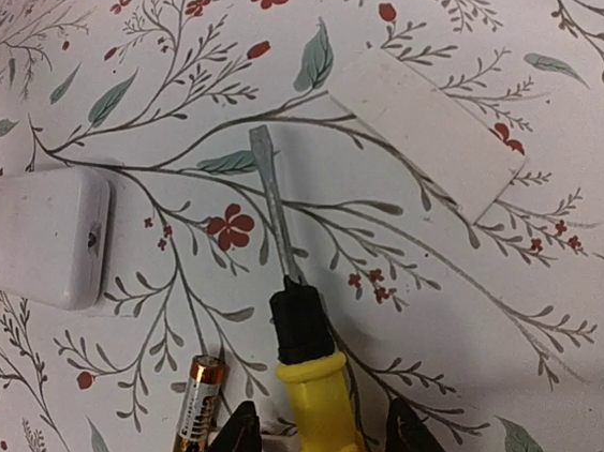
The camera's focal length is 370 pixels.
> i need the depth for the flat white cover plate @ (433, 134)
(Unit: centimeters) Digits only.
9.9
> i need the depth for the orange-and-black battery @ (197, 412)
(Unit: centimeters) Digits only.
10.2
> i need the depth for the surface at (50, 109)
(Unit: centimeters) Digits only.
15.5
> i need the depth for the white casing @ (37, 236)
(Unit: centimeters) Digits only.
11.8
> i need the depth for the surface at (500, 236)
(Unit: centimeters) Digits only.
9.4
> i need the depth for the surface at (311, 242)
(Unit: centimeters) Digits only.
10.8
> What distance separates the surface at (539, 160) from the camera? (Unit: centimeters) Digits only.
9.4
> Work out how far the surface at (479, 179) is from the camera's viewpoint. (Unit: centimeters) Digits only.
9.6
